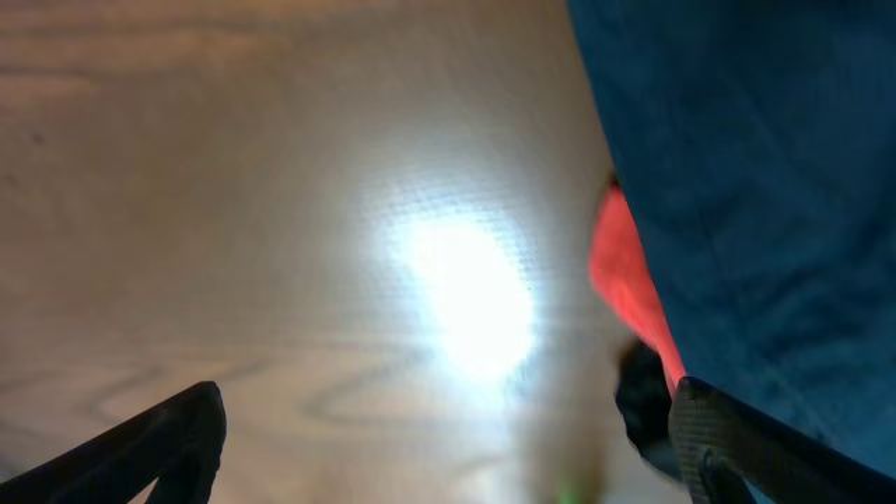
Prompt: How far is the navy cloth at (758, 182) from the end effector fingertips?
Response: Approx. 0.16m.

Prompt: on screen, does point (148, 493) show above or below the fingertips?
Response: Below.

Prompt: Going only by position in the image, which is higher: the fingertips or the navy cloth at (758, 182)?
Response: The navy cloth at (758, 182).

